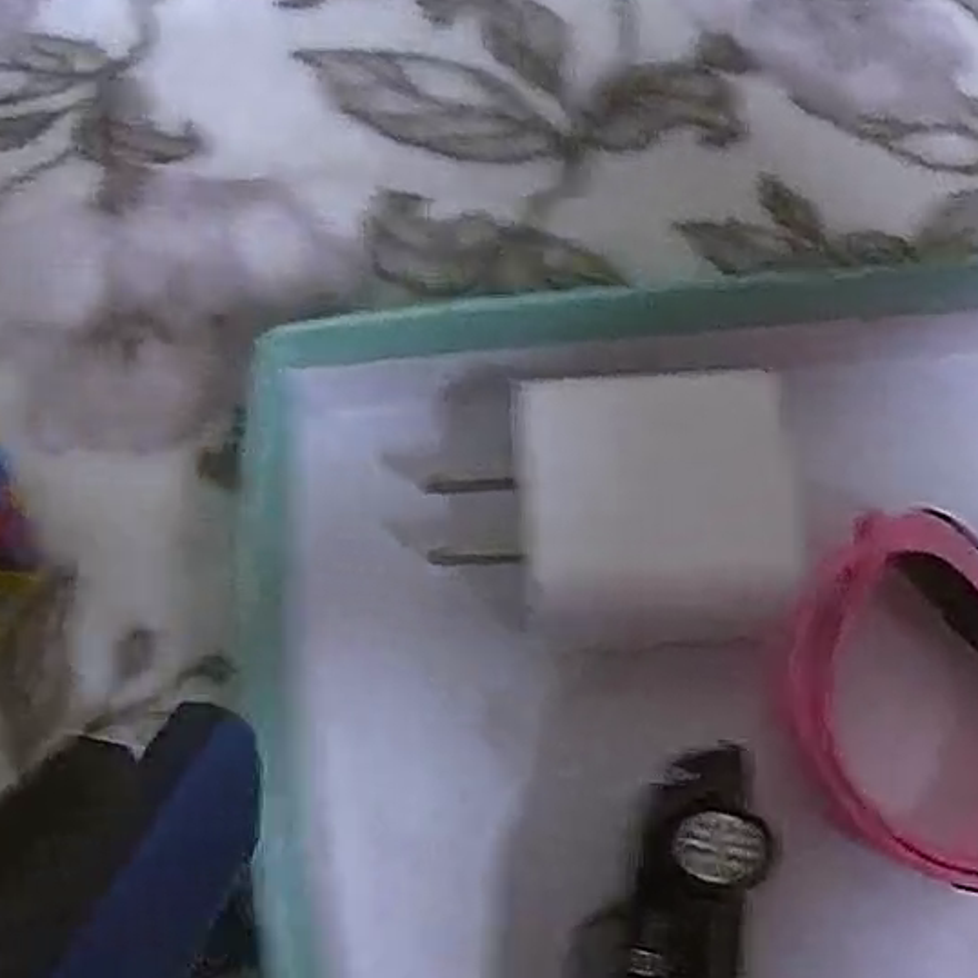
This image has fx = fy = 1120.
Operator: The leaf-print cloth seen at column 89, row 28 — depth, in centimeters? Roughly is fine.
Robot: 22
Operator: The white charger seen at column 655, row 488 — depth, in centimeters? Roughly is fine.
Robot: 17
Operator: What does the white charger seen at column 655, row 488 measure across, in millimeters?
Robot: 43
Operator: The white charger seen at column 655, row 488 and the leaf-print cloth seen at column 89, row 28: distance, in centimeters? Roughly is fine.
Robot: 17
